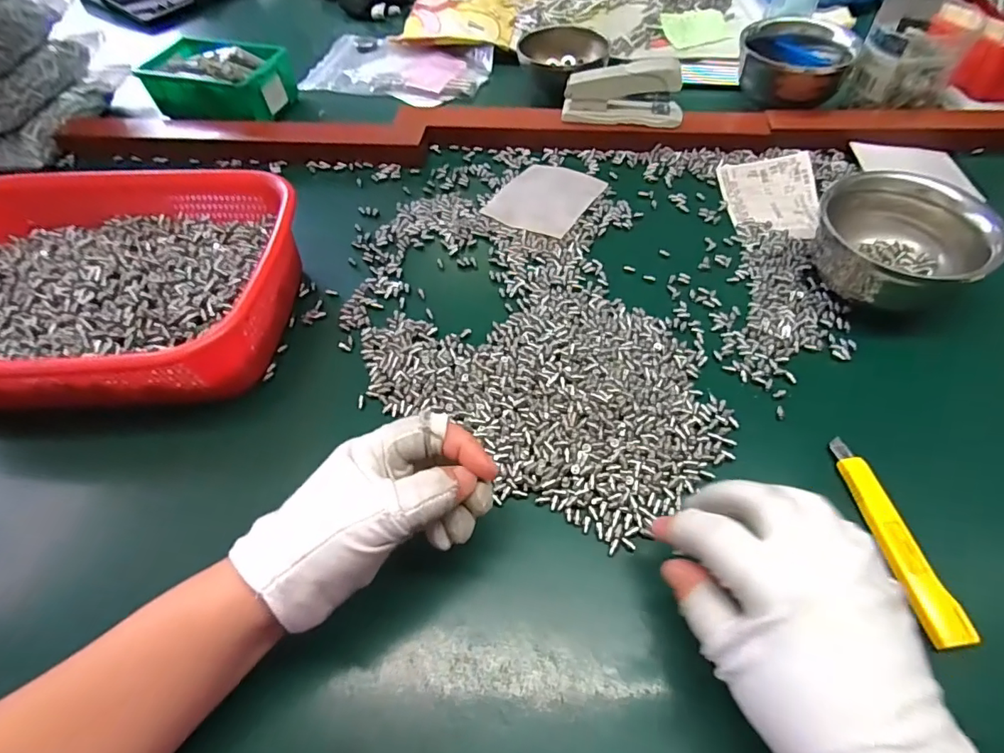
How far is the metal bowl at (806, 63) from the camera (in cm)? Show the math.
Edges: (740, 52), (859, 52)
True span across the view: about 13.6 cm
Apparent span = 859 - 740 = 119 px
Focal length: about 500 px
Distance from the camera = focal length * true span / apparent span = 500 * 13.6 / 119 = 57.1 cm
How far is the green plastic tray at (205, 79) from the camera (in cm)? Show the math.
Edges: (133, 74), (294, 77)
True span across the view: about 19.2 cm
Apparent span = sqrt((294 - 133)^2 + (77 - 74)^2) = 161 px
Distance from the camera = focal length * true span / apparent span = 500 * 19.2 / 161 = 59.6 cm
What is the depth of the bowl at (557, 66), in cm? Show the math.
Edges: (537, 91), (602, 35)
True span across the view: about 10.7 cm
Apparent span = sqrt((602 - 537)^2 + (91 - 35)^2) = 86 px
Distance from the camera = focal length * true span / apparent span = 500 * 10.7 / 86 = 62.2 cm
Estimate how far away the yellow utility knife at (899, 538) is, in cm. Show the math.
Edges: (834, 438), (961, 648)
True span across the view: about 14.7 cm
Apparent span = sqrt((961 - 834)^2 + (648 - 438)^2) = 245 px
Distance from the camera = focal length * true span / apparent span = 500 * 14.7 / 245 = 30.0 cm
